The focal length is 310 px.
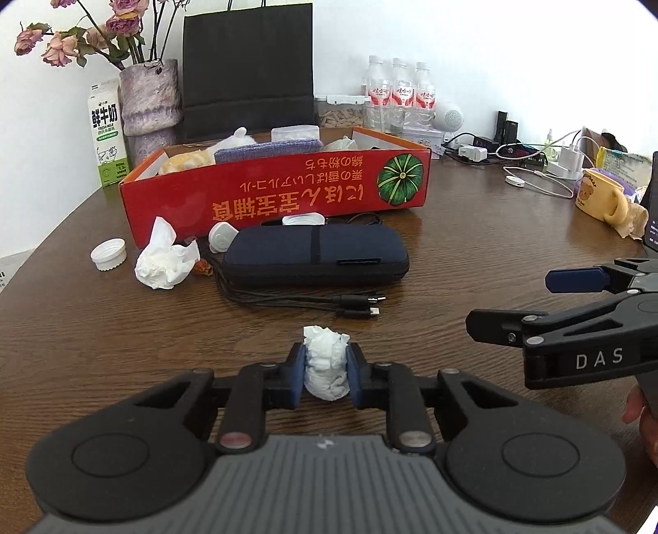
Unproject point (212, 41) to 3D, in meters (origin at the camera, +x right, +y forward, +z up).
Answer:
(-0.214, 0.424, 0.441)

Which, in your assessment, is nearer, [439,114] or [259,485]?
[259,485]

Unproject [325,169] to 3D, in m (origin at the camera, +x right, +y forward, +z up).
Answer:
(-0.001, 0.286, 0.103)

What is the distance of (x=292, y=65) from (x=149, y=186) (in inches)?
16.02

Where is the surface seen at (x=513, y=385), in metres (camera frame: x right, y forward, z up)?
(0.116, 0.155, -0.068)

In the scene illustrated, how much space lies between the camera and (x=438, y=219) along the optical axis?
342 millimetres

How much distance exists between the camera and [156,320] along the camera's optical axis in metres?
0.20

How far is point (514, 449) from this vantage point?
0.05m

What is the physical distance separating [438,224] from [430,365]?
0.676 feet

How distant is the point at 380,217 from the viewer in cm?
31.9

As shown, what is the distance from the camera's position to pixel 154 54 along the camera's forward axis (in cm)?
39.6

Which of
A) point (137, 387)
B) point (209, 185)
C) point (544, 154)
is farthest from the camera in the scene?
point (544, 154)

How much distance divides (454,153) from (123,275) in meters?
0.72

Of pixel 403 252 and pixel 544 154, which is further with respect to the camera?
pixel 544 154

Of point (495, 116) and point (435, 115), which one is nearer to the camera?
point (435, 115)

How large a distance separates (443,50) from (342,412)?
2.746ft

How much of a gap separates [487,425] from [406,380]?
3.4cm

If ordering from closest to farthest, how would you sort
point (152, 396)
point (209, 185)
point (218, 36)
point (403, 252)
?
point (152, 396) → point (403, 252) → point (209, 185) → point (218, 36)

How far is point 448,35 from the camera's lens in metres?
0.56

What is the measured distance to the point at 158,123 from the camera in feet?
1.55

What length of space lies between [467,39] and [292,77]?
51.7cm

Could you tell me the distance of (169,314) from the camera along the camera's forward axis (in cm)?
20.6

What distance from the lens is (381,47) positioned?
0.57 metres
